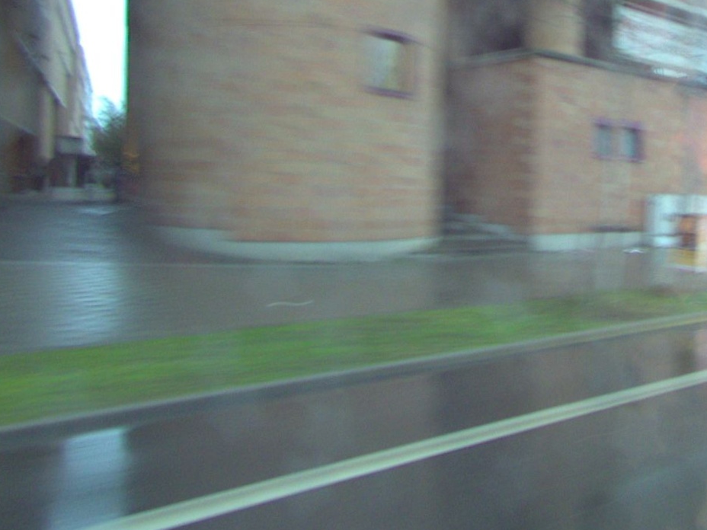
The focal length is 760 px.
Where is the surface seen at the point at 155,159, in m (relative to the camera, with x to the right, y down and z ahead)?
(-3.75, -1.98, 15.22)

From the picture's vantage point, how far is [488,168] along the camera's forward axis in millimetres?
18104

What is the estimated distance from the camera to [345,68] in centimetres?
1379

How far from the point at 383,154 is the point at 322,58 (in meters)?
2.06

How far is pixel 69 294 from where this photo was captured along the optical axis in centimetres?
971

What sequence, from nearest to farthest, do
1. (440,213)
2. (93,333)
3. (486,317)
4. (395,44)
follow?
(93,333) < (486,317) < (395,44) < (440,213)

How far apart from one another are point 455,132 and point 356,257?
20.6 ft

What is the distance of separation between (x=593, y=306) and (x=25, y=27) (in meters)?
42.5

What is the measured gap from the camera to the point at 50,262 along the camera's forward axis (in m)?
12.4

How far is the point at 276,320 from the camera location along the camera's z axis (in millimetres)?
8484

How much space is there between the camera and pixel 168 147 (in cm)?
1474

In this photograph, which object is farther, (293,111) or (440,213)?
(440,213)

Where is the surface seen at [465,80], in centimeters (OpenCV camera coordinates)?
(283, -448, 1867)

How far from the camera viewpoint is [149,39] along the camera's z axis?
15330mm

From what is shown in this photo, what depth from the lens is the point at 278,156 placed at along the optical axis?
1381 centimetres

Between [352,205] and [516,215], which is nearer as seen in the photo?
[352,205]

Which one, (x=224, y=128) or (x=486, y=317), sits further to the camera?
(x=224, y=128)

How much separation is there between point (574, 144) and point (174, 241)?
9.24m

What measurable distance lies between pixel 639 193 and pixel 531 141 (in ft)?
13.5

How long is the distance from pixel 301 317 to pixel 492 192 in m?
10.3

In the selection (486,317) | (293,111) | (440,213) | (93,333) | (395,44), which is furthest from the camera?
(440,213)

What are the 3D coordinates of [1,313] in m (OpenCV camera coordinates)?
(-3.63, 0.46, 8.63)

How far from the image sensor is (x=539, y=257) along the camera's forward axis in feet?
54.9
